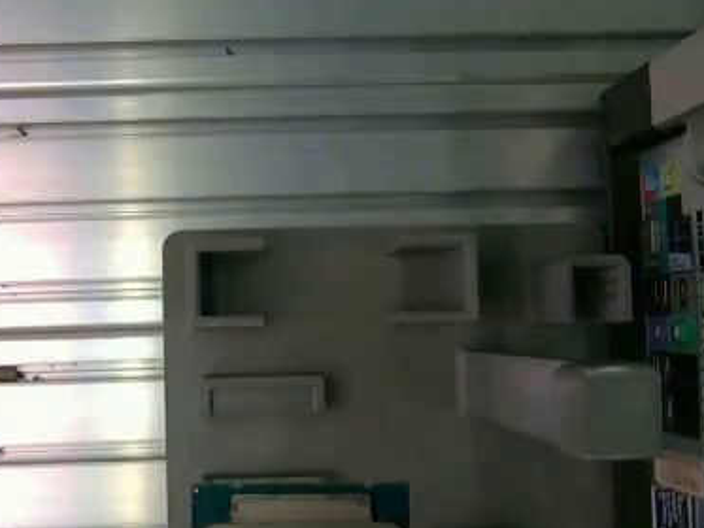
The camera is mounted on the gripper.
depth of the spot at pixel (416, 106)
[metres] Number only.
0.38
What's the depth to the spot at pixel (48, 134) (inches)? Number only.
14
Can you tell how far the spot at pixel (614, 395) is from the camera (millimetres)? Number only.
234
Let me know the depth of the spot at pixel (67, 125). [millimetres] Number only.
355
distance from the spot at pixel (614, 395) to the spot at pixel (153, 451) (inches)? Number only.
8
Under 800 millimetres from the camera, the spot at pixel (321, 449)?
Yes
